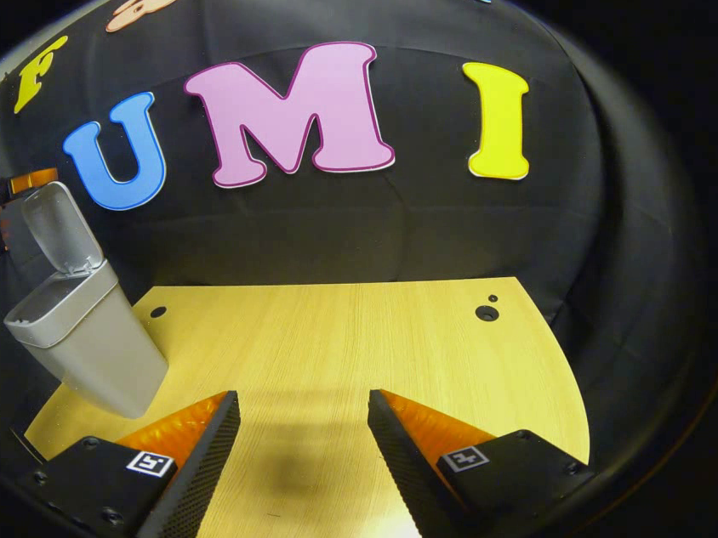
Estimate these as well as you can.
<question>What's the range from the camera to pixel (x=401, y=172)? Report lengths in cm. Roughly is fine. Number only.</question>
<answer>47</answer>
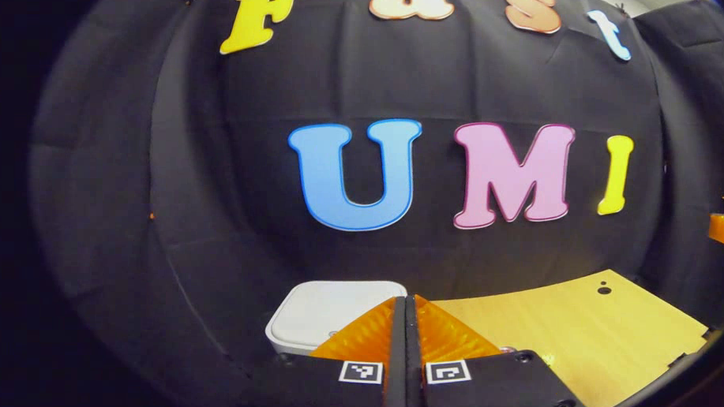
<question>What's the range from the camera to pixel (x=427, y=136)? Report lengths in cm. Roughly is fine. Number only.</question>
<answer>57</answer>
